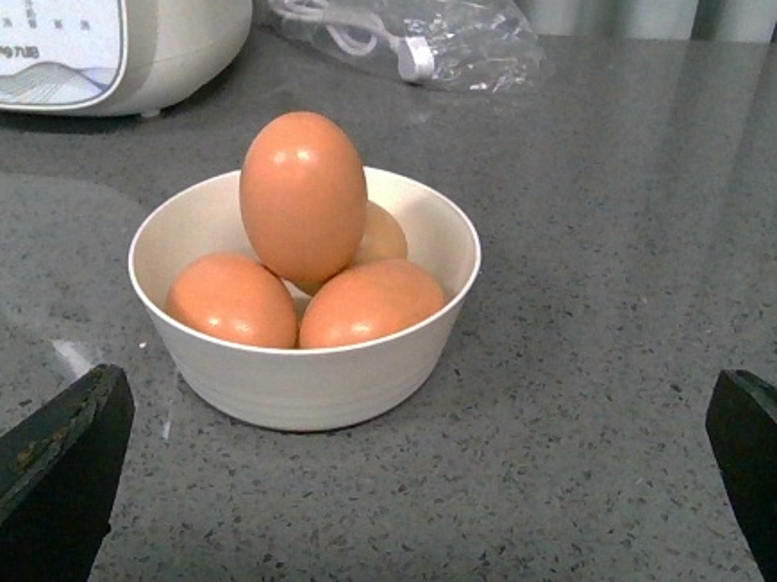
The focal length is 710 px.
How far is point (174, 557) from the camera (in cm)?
19.4
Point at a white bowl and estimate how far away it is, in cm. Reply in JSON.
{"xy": [297, 390], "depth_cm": 20.8}
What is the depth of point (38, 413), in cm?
8.6
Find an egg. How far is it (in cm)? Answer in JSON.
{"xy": [302, 199], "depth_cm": 22.4}
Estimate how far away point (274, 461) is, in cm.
22.3
